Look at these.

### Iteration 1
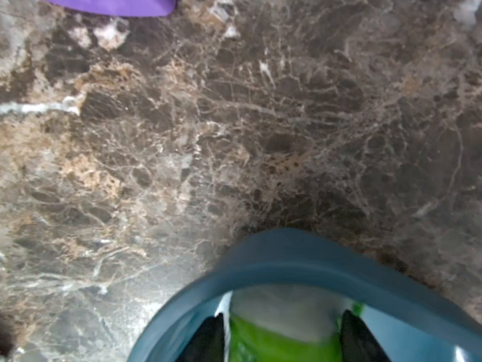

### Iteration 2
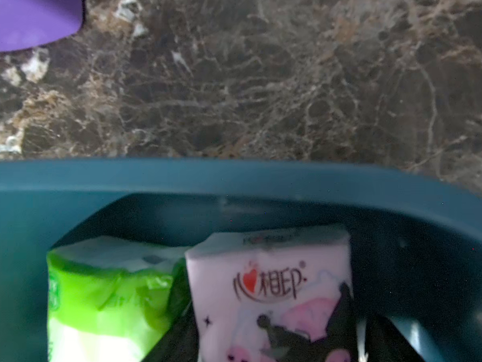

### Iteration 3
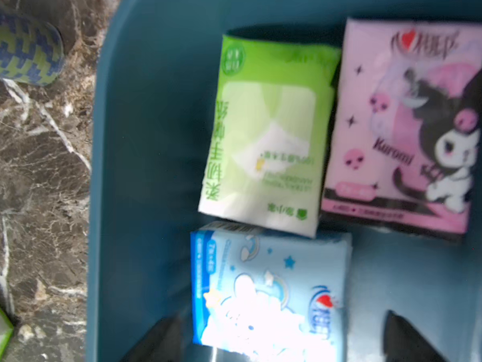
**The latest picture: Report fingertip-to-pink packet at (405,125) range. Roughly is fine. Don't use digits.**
eight centimetres

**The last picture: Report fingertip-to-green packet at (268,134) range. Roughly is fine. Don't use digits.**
seven centimetres

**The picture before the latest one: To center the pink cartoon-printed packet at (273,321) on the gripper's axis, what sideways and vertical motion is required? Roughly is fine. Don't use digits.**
left: zero centimetres, then up: two centimetres

